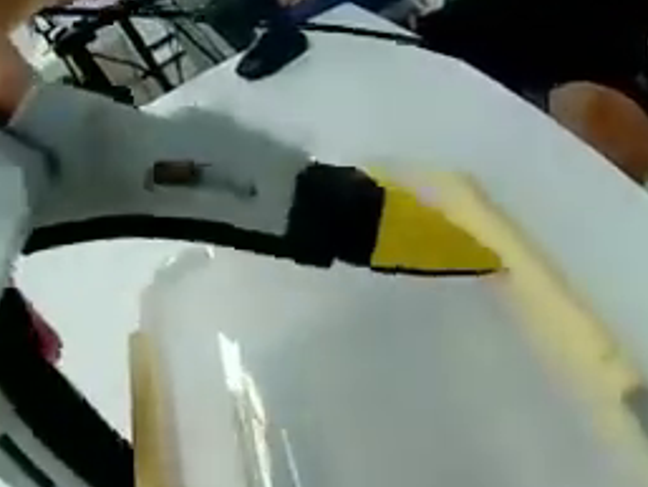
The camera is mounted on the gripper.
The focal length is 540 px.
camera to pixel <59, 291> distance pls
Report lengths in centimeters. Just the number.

42.0

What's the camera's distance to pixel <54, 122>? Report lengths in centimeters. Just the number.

10.6

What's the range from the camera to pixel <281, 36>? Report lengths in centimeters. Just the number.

58.6

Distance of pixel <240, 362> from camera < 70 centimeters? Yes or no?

yes

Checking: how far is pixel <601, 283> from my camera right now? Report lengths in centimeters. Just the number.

23.3

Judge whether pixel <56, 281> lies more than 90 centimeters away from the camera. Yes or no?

no

